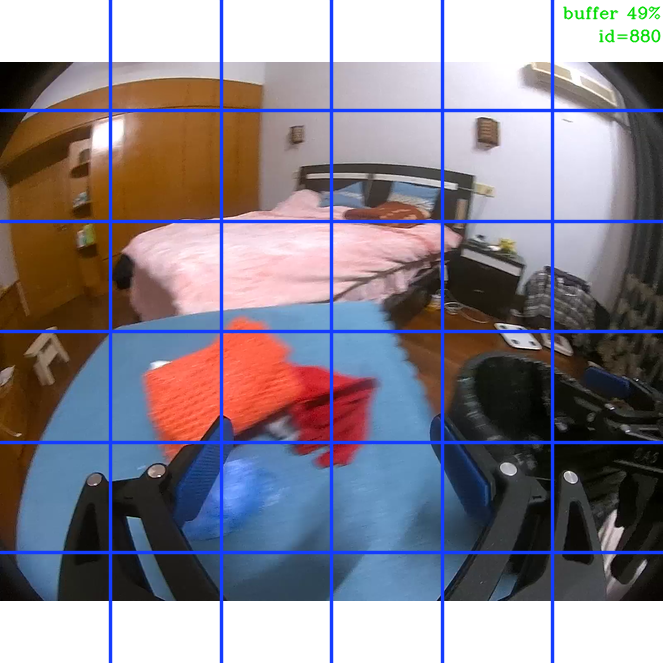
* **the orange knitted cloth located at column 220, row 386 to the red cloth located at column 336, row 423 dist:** 10.9 cm
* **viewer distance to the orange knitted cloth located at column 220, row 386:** 20.4 cm
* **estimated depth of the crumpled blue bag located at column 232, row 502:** 16.6 cm
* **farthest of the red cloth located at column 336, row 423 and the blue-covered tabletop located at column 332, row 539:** The red cloth
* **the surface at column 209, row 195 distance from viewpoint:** 248.9 cm
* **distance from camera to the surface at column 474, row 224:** 168.4 cm
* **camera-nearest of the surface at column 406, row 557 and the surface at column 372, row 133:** The surface at column 406, row 557
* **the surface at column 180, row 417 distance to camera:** 18.1 cm
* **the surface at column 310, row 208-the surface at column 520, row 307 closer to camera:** The surface at column 520, row 307
